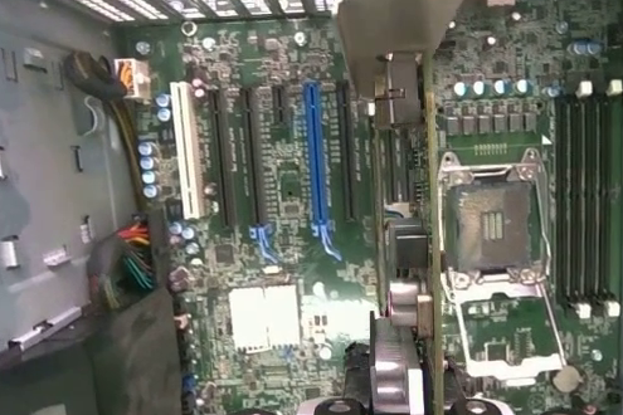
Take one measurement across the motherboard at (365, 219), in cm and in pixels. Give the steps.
Actual size ≈ 30.1 cm
Edges: (170, 237), (616, 197)
Size in the image = √((616 − 170)² + (237 − 197)²) = 448 px
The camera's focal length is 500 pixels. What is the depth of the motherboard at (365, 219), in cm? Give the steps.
Depth = focal length × actual size / size in the image = 500 × 30.1 / 448 = 33.6 cm
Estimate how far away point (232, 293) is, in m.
0.333
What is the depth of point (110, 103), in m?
0.297
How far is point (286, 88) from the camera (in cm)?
31.9
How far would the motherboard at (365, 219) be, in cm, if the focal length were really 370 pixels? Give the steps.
Depth = focal length × actual size / size in the image = 370 × 30.1 / 448 = 24.9 cm
